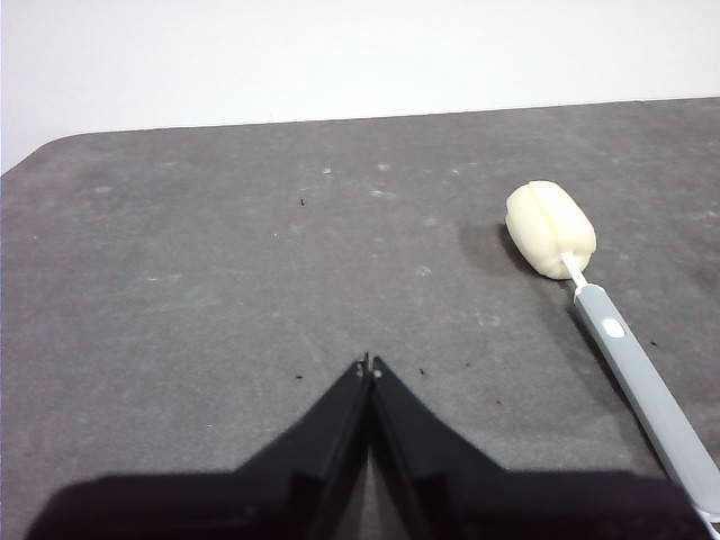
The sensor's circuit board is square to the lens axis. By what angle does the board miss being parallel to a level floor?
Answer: 57 deg
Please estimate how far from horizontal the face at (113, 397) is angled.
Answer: 0 deg
